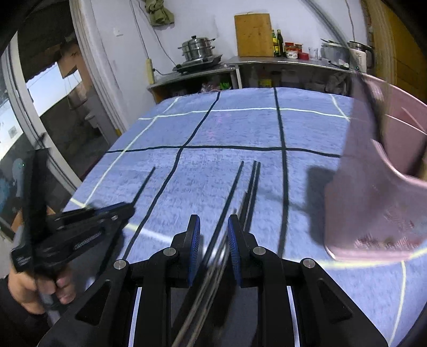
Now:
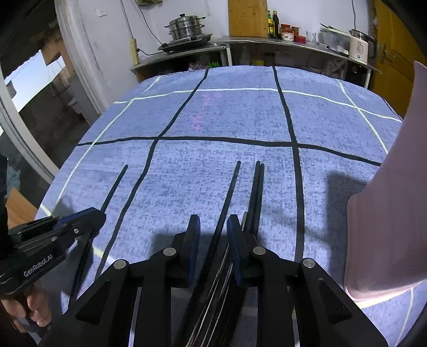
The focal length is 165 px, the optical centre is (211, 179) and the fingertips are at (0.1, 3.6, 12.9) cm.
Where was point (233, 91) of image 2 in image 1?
[240, 111]
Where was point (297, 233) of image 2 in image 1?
[283, 205]
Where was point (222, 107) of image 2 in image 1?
[231, 124]
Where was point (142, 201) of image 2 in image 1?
[172, 189]
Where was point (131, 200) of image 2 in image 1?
[163, 189]
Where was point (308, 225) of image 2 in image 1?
[292, 200]
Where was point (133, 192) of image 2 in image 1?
[164, 184]
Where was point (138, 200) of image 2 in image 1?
[168, 189]
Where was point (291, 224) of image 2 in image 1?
[278, 200]
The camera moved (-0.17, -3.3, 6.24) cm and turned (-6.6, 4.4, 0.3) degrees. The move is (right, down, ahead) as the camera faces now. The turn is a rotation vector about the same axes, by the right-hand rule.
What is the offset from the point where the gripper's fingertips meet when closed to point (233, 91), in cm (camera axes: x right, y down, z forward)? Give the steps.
In image 1: (240, 111)
Lens distortion: too large to triangulate
Estimated depth ≈ 26.0 cm
Right of the camera ≈ 3.9 cm
Down from the camera ≈ -15.6 cm
Offset = (right, down, depth) − fingertips = (3.9, -15.6, 26.0) − (0.1, 3.6, 12.9) = (3.8, -19.2, 13.1) cm
Is that point where the fingertips would close? no
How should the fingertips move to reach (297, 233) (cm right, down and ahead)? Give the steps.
In image 1: (283, 205)
Lens distortion: too large to triangulate
Estimated depth ≈ 10.9 cm
Right of the camera ≈ 6.5 cm
Down from the camera ≈ 4.1 cm
Offset = (right, down, depth) − fingertips = (6.5, 4.1, 10.9) − (0.1, 3.6, 12.9) = (6.4, 0.5, -2.0) cm
Is that point where the fingertips would close? no
